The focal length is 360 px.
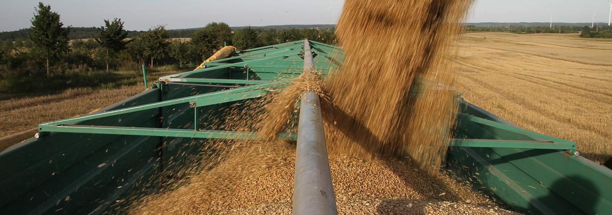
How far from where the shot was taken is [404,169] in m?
2.57

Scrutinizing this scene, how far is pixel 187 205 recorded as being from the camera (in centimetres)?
233

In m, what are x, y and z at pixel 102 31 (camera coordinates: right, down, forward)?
(-13.41, -5.02, 23.97)

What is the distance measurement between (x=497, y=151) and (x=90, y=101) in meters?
8.78

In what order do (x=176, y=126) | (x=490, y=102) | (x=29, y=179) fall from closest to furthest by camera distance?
(x=29, y=179), (x=176, y=126), (x=490, y=102)

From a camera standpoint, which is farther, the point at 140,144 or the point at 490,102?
the point at 490,102

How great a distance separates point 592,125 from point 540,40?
22.2m

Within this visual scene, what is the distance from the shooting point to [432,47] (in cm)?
228

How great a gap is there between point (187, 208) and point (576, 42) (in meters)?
26.0

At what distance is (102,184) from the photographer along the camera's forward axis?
2.50 meters

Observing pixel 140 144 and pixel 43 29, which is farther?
pixel 43 29

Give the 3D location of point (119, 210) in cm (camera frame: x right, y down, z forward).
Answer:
(-128, 70, 248)

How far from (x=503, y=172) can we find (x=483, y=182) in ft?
0.68

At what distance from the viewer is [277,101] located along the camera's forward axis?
2.38 meters

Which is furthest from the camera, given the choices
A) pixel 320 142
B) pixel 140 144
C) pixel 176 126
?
pixel 176 126

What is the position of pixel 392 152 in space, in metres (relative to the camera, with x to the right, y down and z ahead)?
(0.61, 0.32, 2.57)

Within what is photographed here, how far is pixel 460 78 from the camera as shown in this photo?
1124 cm

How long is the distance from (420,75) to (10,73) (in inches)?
586

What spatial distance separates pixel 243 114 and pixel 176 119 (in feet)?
3.05

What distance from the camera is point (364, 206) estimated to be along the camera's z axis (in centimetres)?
192

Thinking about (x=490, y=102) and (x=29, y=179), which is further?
(x=490, y=102)

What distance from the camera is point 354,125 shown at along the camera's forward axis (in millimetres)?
2371

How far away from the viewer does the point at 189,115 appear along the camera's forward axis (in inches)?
160
